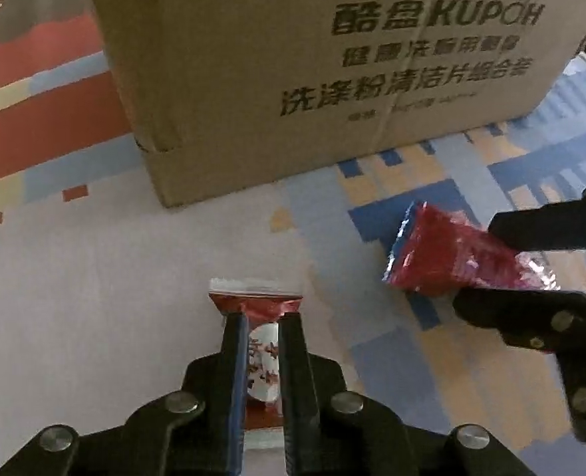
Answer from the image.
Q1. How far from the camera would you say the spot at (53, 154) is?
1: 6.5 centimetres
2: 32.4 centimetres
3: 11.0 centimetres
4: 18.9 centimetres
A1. 4

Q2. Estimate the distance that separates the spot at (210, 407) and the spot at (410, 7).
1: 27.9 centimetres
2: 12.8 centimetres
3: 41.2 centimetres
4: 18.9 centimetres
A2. 2

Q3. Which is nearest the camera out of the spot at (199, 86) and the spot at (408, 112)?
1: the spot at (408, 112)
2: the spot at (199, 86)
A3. 2

